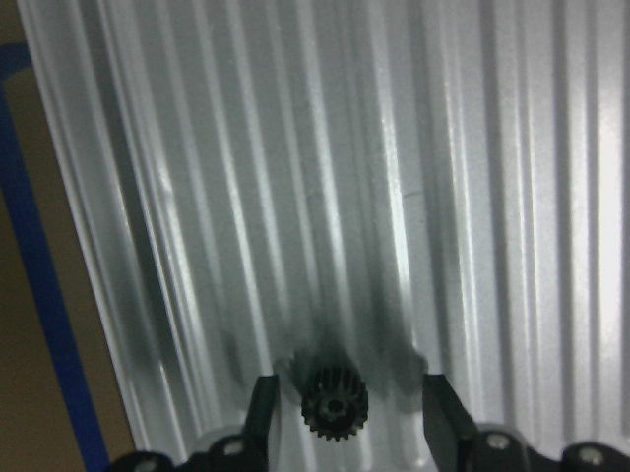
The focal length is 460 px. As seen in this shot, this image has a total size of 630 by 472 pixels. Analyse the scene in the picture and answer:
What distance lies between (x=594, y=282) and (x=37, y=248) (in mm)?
181

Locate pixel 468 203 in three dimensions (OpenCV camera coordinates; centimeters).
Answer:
(4.7, -1.0, 14.3)

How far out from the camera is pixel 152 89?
0.447 ft

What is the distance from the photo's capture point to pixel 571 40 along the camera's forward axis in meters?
0.13

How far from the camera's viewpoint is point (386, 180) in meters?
0.14

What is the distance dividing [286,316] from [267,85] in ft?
0.24

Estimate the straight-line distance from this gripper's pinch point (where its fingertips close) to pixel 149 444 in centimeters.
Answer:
7.3

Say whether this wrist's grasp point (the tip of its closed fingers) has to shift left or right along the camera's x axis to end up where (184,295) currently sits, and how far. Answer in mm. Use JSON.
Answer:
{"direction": "left", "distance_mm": 55}

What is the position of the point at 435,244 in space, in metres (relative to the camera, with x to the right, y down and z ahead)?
(0.038, 0.003, 0.146)

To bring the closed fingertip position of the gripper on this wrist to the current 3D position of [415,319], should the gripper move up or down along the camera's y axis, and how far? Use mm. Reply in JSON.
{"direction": "up", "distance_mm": 30}

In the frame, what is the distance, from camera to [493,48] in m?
0.13

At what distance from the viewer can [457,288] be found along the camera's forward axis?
0.490 feet

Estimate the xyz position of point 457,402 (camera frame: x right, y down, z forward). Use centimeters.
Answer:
(4.1, 4.8, 13.3)

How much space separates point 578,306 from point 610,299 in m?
0.01

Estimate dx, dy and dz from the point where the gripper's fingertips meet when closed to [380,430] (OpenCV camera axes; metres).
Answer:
(0.011, 0.011, 0.002)

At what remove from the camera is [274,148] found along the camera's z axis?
140 mm

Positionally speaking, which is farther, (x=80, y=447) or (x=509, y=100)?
(x=80, y=447)

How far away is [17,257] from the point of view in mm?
150

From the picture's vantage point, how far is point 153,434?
0.16m

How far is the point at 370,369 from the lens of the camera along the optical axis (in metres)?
0.16

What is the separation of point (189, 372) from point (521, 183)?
125 millimetres

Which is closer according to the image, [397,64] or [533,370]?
[397,64]

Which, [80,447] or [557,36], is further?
[80,447]

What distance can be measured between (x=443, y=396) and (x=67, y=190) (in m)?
0.13
